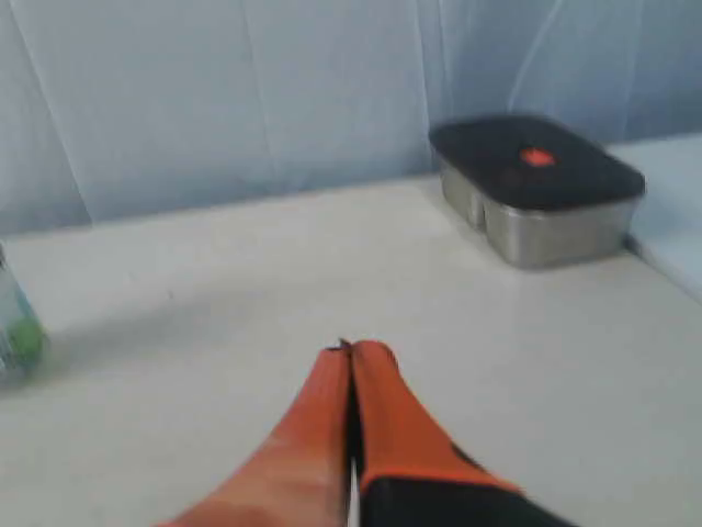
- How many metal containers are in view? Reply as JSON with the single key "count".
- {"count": 1}
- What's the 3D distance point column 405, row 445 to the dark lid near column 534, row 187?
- Looks like 48.7 centimetres.
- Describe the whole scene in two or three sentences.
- Orange and black gripper fingers reach in from the bottom over a mostly bare, pale table. A silver metal container with a black lid and a red spot on top sits at the back right, and part of a clear and green object shows at the left edge. A pale blue-grey sheet or curtain hangs behind the table.
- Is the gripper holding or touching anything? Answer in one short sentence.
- No, the gripper isn't holding or touching anything.
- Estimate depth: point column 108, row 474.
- Depth: 35.6 centimetres.
